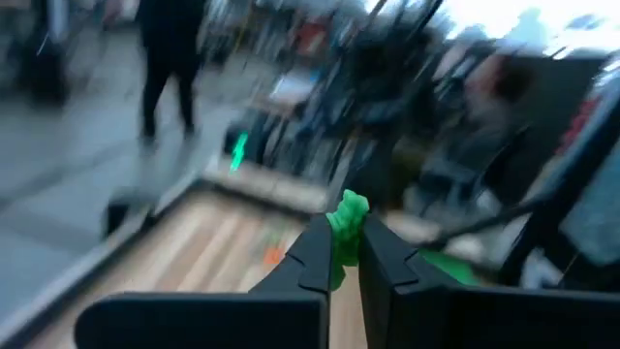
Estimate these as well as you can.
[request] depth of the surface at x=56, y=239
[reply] 155.1 centimetres
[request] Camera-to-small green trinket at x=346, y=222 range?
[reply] 10.3 centimetres
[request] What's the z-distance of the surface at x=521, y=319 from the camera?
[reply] 3.6 centimetres
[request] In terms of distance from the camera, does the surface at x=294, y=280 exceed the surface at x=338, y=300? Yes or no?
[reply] No
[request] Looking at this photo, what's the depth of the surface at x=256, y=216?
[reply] 69.8 centimetres
